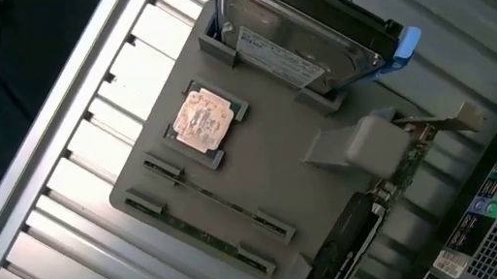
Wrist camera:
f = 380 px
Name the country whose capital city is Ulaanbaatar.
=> Mongolia
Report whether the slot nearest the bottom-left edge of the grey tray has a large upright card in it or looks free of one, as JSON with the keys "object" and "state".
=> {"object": "bottom-left slot", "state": "free of a large card"}
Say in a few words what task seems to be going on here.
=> sorting or handling computer parts
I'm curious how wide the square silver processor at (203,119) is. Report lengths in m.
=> about 0.044 m
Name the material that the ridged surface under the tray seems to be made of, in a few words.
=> metal, probably aluminium
